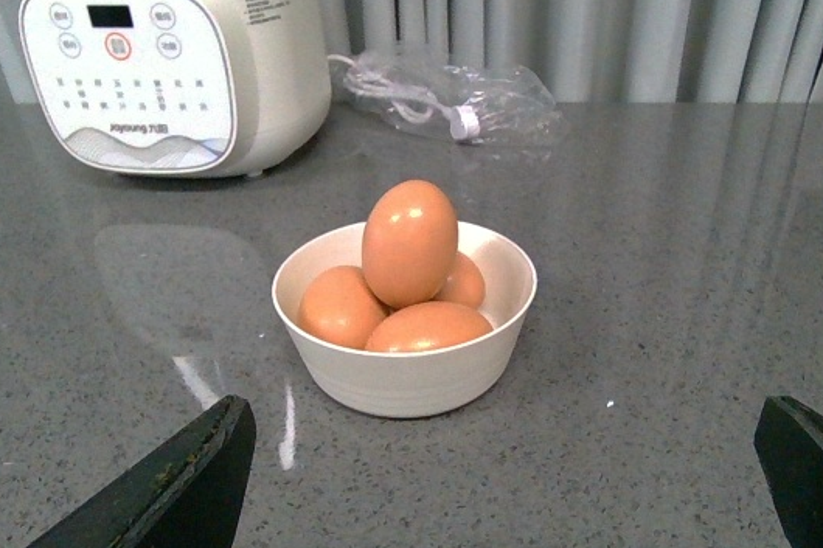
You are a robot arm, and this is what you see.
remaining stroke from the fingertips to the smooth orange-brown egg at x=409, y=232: 0.157 m
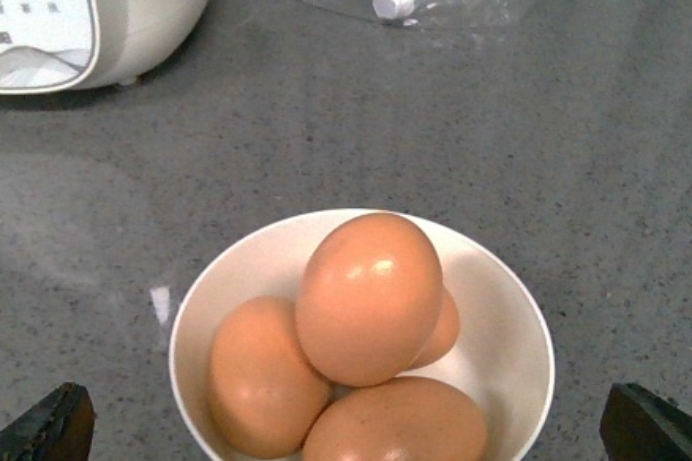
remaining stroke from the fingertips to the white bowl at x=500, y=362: 0.092 m
